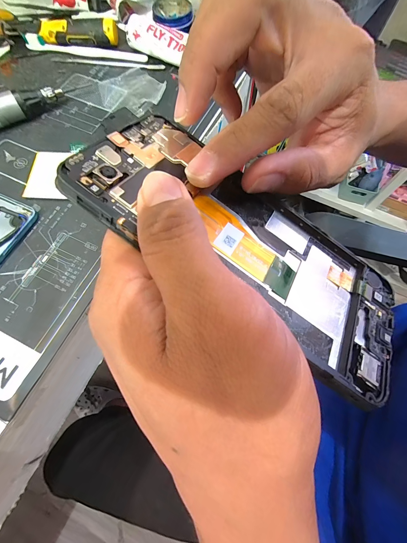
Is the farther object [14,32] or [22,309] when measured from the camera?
[14,32]

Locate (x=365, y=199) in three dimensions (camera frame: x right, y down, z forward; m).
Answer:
(0.551, -0.245, 0.852)

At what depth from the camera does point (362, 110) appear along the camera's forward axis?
130 millimetres

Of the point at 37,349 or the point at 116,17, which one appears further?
the point at 116,17

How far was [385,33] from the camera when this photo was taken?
76.6 cm

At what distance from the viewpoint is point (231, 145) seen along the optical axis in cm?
10.6

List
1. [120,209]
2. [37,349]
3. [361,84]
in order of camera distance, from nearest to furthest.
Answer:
[120,209] < [361,84] < [37,349]

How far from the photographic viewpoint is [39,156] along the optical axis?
29.5 centimetres

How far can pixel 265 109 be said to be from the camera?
0.106m

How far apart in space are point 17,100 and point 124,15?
0.252 meters

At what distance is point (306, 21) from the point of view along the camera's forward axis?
0.357ft

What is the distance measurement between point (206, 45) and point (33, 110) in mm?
327

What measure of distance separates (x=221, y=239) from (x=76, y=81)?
0.399 m

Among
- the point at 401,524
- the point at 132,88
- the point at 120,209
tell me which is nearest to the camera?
the point at 120,209

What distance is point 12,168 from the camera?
0.974 ft

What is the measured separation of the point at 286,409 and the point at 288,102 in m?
0.116

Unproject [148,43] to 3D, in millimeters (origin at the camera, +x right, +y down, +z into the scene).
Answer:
(-79, -328, 359)

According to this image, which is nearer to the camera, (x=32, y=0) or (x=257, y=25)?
(x=257, y=25)

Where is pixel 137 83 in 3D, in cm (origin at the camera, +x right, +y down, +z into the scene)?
(-9.3, -26.5, 35.3)

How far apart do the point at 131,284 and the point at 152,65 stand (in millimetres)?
423

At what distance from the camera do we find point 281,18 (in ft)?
0.335

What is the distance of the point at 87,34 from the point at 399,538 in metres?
0.625

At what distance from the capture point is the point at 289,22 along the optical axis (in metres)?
0.105
